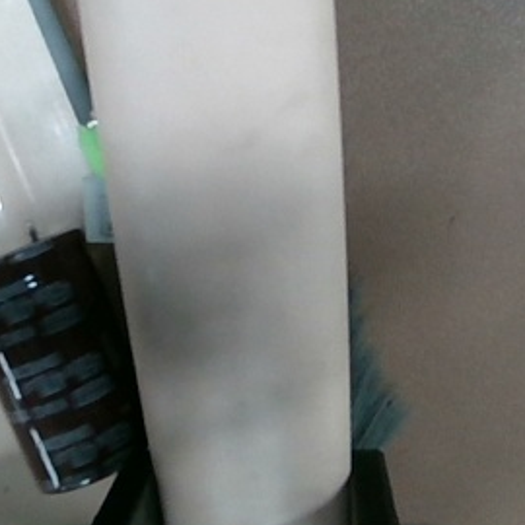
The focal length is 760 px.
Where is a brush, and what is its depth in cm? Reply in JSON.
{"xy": [234, 253], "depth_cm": 11.9}
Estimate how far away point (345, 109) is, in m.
0.178
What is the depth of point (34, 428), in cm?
16.1
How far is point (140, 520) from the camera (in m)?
0.135
